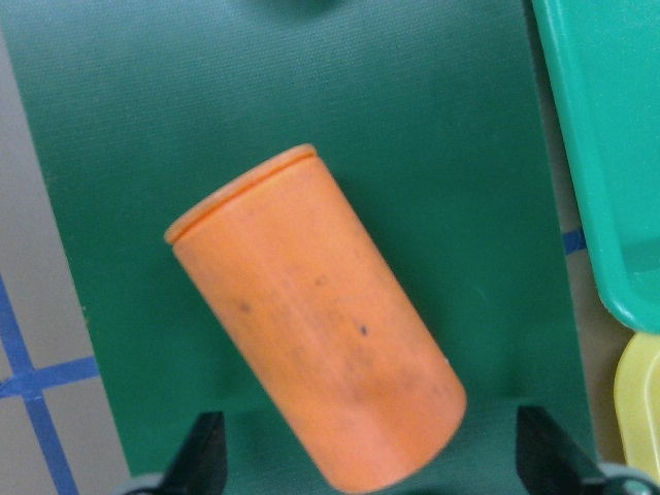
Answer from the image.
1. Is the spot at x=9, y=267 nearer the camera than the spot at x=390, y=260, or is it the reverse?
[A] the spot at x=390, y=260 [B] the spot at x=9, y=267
A
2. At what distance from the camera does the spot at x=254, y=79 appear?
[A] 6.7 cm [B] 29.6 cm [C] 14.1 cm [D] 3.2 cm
C
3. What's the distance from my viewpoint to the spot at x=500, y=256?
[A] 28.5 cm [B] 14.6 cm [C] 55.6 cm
B
